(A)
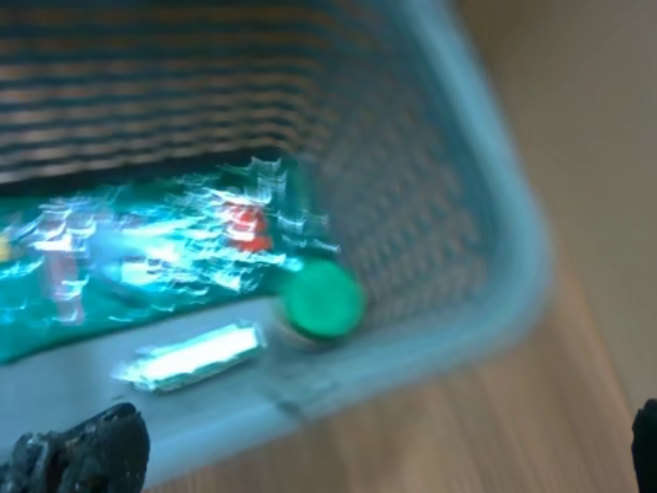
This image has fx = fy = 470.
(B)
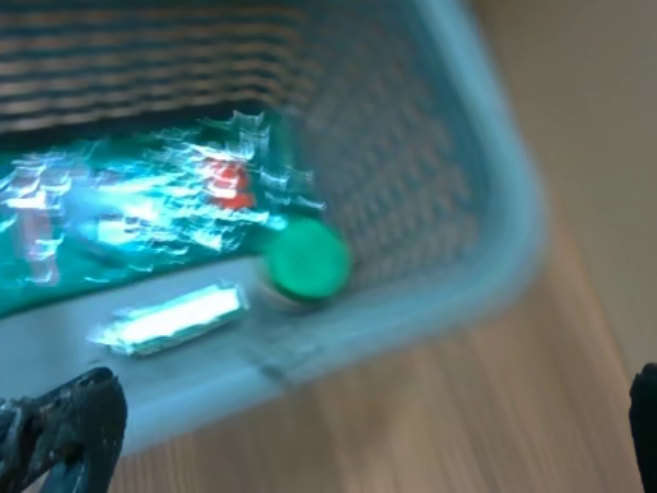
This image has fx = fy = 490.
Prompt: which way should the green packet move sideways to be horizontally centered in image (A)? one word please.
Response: right

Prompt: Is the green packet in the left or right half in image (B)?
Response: left

